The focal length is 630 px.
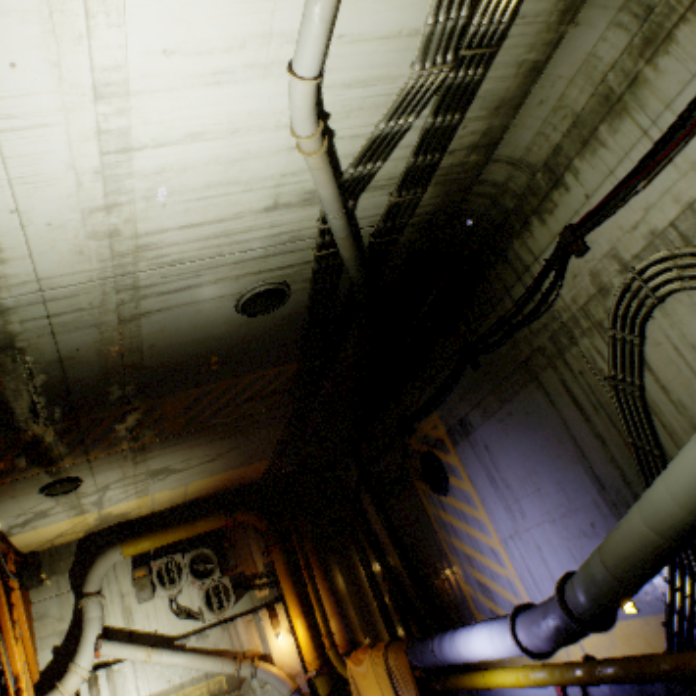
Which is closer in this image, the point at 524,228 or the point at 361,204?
the point at 361,204

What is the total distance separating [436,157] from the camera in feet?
23.9

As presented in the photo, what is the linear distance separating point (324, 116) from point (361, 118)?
0.45 metres

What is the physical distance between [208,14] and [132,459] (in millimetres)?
10174

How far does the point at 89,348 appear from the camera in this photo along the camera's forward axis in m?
8.16

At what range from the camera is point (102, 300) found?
731 centimetres

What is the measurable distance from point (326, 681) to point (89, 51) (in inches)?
617

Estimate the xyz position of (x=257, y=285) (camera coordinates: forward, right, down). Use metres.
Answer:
(8.40, -1.26, -0.88)

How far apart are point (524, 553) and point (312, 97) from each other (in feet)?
26.0

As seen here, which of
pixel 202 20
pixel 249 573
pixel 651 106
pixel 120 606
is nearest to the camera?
pixel 202 20

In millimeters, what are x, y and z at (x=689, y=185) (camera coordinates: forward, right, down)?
(6286, 3172, -1587)

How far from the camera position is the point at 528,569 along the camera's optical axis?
10.5 metres

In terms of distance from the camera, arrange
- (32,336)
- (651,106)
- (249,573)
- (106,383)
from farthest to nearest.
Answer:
(249,573), (106,383), (32,336), (651,106)

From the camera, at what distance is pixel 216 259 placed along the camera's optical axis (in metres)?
7.51

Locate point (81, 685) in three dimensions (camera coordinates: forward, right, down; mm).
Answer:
(14937, -6278, 7729)

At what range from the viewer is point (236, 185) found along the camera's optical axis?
6407mm

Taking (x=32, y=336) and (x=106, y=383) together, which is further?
(x=106, y=383)

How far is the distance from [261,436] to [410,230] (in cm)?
751

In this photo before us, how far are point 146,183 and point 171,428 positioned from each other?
23.3ft

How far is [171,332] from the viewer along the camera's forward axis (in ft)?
28.5

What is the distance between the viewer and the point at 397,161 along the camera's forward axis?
7.22 metres

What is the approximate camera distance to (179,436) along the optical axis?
1259 cm

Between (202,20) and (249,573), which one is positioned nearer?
(202,20)
